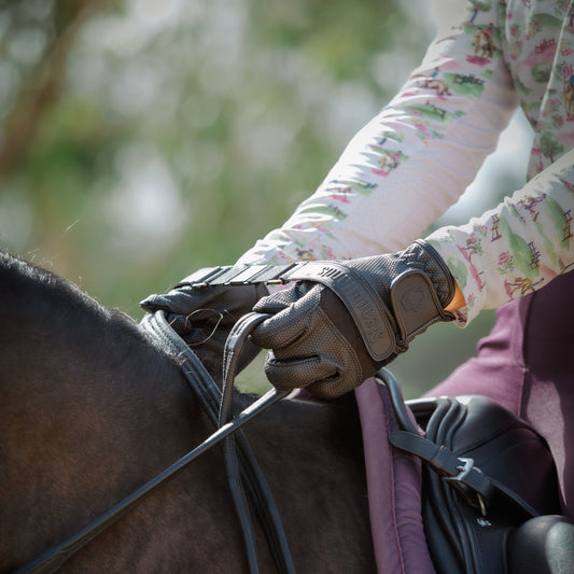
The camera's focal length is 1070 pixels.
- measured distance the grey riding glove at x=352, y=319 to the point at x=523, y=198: 20 centimetres.
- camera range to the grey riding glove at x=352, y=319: 75 centimetres.
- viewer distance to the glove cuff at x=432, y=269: 80 centimetres.
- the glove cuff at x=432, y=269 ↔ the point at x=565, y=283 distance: 23 centimetres.
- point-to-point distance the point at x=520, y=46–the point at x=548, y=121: 8 centimetres.
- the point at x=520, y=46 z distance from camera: 100 centimetres.
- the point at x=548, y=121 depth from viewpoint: 98 centimetres.
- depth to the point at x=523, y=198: 85 centimetres.
